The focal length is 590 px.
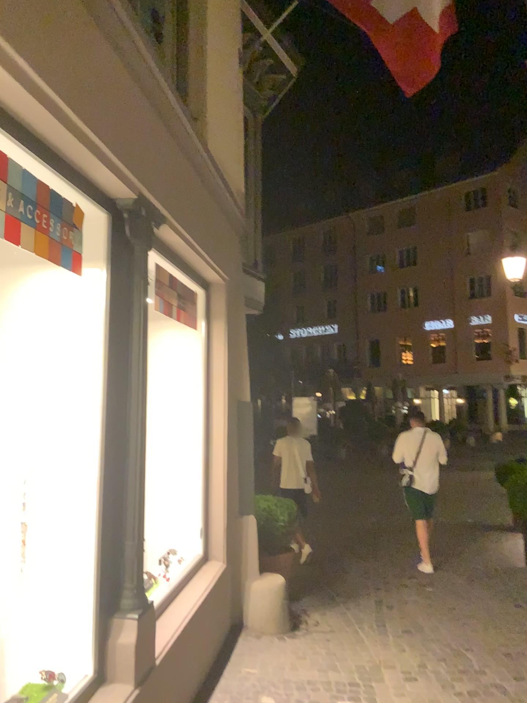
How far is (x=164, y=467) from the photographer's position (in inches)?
188

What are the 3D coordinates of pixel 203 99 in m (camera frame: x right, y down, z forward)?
(-0.43, -1.77, 4.25)

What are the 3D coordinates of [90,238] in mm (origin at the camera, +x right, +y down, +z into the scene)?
(-766, -468, 2617)

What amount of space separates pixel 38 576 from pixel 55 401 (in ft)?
2.64

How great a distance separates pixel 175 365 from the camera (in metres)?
4.85

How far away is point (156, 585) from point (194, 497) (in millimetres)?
1214

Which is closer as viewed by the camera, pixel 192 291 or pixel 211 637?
pixel 211 637

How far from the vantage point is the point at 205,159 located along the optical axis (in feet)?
13.3

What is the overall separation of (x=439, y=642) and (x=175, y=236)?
11.4ft

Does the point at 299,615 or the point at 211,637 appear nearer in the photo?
the point at 211,637

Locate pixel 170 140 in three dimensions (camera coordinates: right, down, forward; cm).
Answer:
(-51, -112, 322)

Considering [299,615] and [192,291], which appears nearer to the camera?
[192,291]

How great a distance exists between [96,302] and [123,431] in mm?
638

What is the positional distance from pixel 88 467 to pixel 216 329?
2362mm

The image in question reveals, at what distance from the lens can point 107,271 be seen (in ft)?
9.06

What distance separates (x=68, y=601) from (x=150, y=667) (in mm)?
561

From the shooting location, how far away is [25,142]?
212cm

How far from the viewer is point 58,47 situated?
1.95m

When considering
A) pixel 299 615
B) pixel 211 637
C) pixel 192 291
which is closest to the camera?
pixel 211 637

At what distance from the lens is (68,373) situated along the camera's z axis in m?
2.77

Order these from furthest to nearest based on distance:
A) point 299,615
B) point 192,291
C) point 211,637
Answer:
1. point 299,615
2. point 192,291
3. point 211,637

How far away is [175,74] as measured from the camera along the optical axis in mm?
3928

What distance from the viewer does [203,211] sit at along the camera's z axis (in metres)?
4.08
